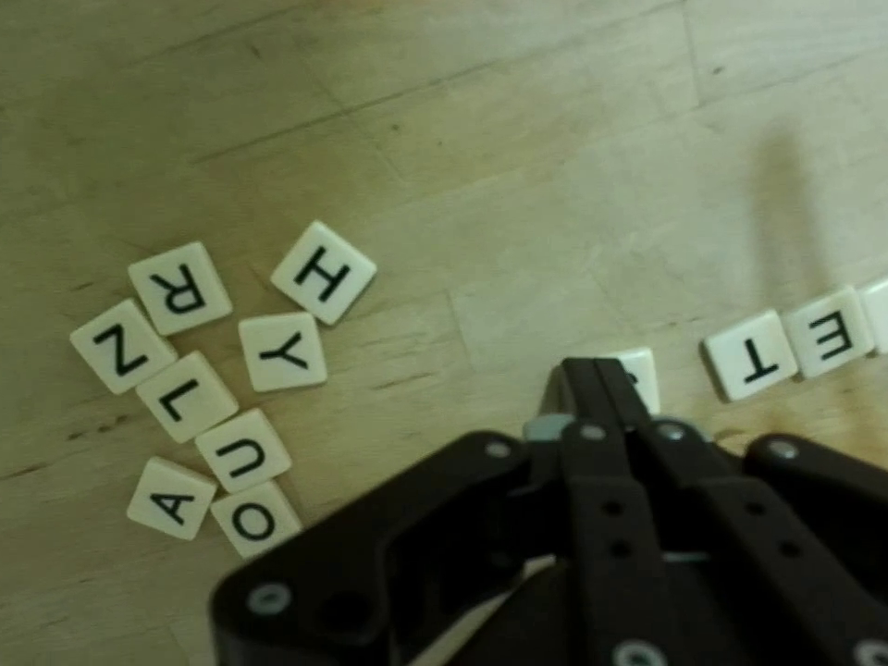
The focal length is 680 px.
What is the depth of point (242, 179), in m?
0.16
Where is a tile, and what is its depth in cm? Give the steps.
Location: (175, 491)
Endpoints: (137, 485), (205, 513)
Size in pixels = sqrt((205 - 137)**2 + (513 - 485)**2) = 74 px
Physical size ~ 1.9 cm
Depth = focal length * physical size / size in pixels = 680 * 1.9 / 74 = 17.5 cm
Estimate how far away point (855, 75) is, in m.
0.15
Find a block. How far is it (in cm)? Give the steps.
Location: (125, 352)
Endpoints: (102, 313), (144, 379)
Size in pixels = sqrt((144 - 102)**2 + (379 - 313)**2) = 78 px
Physical size ~ 1.9 cm
Depth = focal length * physical size / size in pixels = 680 * 1.9 / 78 = 16.6 cm
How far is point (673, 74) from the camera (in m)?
0.15
